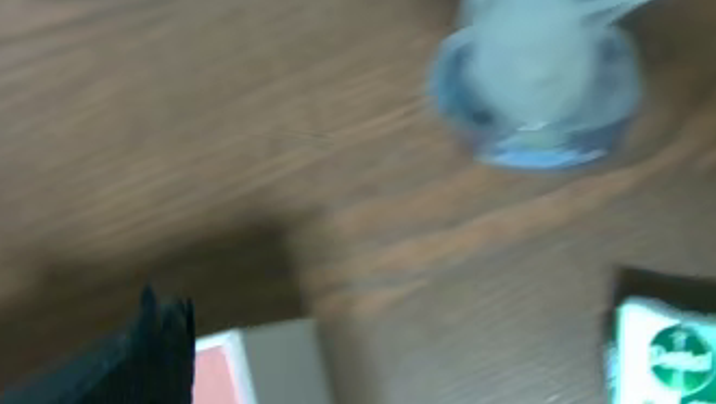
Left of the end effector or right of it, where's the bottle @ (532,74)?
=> Right
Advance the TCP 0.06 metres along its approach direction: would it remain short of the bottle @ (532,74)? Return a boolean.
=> True
